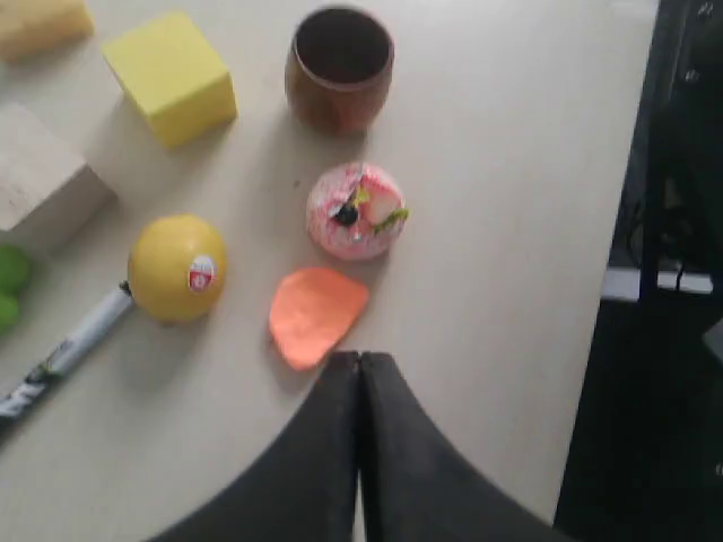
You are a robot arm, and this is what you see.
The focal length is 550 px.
### Distance from camera to the spot at (87, 353): does it exceed 20cm? Return a boolean.
true

### the camera and the spot at (441, 94) more than 64cm apart? Return a boolean.
false

### How far from the spot at (441, 94) is the spot at (87, 353)?
Best guess: 31.7cm.

### How far back from the lens is the spot at (452, 66)?
Looks like 44.9cm.

### Tell me which of the spot at (342, 522) and the spot at (591, 19) sits nearer to the lens.
Looks like the spot at (342, 522).

### If I'm looking through this camera, how far away is the spot at (214, 111)?
39.7cm.

